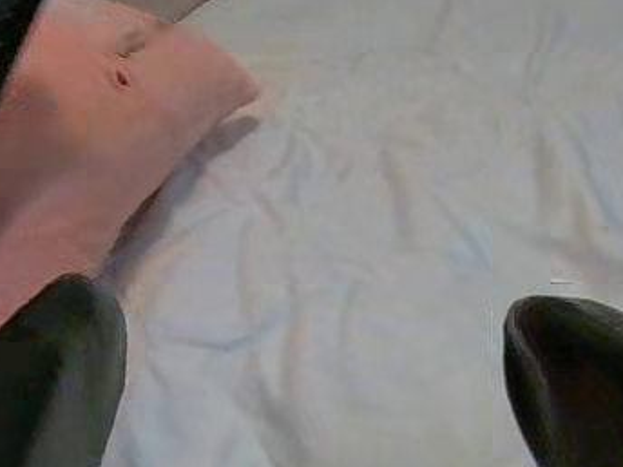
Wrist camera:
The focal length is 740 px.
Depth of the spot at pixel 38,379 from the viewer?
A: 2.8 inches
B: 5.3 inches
A
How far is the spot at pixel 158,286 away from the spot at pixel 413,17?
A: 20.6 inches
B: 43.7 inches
A
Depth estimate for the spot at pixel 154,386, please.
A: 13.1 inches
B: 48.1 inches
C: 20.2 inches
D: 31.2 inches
A
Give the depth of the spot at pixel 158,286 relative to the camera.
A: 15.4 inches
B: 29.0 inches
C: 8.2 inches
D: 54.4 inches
A
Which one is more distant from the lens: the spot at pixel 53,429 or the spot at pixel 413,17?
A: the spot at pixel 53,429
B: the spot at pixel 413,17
B
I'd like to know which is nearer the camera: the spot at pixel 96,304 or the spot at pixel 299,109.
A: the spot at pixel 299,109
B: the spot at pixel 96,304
B
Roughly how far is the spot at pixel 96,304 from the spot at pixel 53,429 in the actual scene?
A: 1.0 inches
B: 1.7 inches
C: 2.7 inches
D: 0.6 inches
A
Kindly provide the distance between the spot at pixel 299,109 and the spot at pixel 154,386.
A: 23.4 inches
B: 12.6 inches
B
